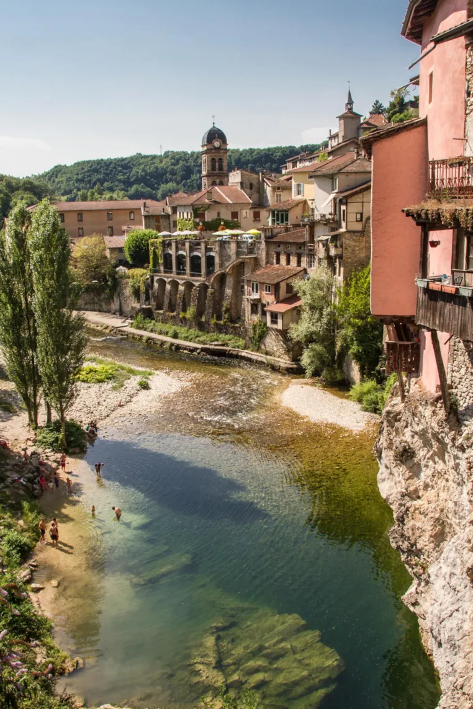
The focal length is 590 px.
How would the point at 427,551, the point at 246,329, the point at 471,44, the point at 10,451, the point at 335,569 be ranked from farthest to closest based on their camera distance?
the point at 246,329 > the point at 10,451 > the point at 335,569 > the point at 427,551 > the point at 471,44

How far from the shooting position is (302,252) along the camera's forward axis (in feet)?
142

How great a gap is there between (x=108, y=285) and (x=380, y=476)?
50975 mm

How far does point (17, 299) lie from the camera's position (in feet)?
86.9

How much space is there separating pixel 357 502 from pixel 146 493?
8112 millimetres

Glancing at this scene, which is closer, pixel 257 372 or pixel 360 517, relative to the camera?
pixel 360 517

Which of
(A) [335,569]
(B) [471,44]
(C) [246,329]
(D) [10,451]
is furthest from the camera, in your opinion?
(C) [246,329]

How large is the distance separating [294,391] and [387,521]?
49.4 feet

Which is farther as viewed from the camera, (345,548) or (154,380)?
(154,380)

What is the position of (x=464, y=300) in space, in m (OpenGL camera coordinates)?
(3.57, 0.85, -9.27)

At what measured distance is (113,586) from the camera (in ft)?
57.0

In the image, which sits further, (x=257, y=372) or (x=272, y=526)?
(x=257, y=372)

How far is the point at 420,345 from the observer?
565 inches

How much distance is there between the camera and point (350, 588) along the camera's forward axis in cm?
1698

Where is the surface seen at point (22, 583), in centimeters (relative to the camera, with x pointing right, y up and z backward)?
(-589, -629, -1631)

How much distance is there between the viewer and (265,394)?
35.1m

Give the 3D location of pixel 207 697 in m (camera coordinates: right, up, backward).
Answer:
(-0.66, -7.63, -13.34)

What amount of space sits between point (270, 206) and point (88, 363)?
77.9ft

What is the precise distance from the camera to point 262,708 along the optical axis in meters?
13.0

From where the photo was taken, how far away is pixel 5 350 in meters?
27.0

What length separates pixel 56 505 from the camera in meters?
22.2

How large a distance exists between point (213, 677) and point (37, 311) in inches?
683

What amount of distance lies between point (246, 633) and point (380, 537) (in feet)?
20.3
